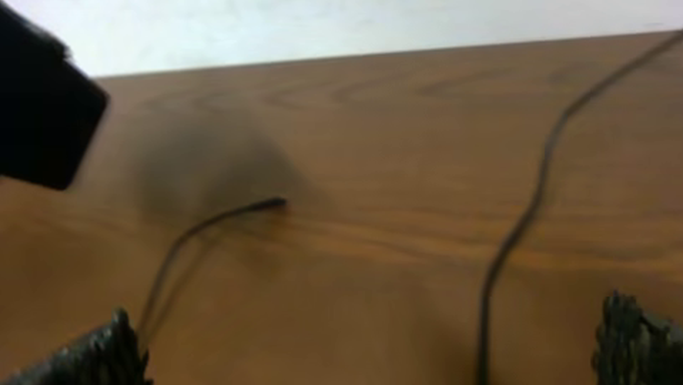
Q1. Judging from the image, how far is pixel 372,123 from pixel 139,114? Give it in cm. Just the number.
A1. 35.2

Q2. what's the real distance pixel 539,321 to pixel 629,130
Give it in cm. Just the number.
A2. 20.8

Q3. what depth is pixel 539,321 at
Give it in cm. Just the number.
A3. 27.0

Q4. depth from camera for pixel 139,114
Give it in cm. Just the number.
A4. 64.2

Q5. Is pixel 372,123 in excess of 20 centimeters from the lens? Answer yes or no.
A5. Yes.

